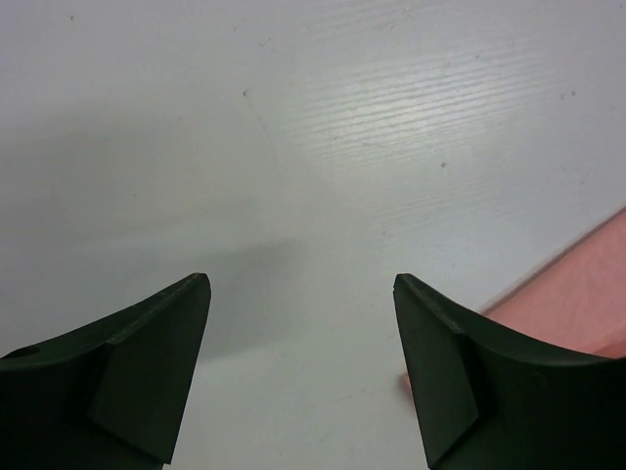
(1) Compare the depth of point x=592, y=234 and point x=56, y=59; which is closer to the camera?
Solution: Point x=56, y=59
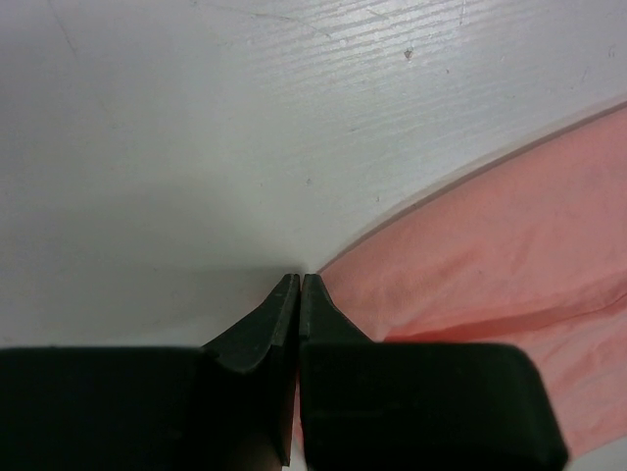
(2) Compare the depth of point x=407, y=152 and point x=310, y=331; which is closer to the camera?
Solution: Point x=310, y=331
